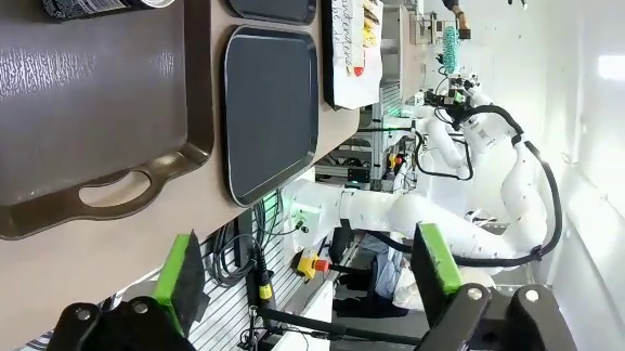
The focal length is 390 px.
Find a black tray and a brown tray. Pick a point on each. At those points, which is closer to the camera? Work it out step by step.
Black tray: at (270, 65), depth ≈ 63.5 cm
Brown tray: at (79, 103), depth ≈ 30.5 cm
Comparison: 30.5 < 63.5
Closer: brown tray
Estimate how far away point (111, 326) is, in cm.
8.6
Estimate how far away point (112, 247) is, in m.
0.347
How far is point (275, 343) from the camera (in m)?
1.024
